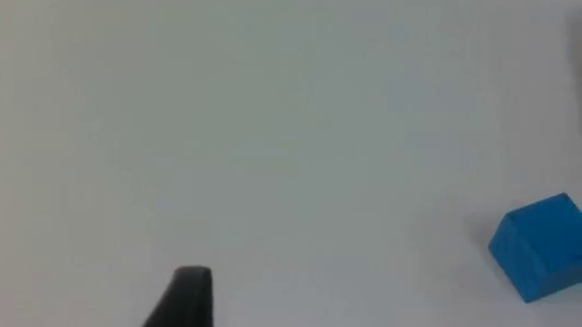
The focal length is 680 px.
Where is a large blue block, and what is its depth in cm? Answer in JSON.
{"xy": [540, 247], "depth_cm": 45.7}
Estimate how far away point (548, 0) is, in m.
0.693
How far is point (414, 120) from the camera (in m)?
0.594
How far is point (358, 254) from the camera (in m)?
0.512
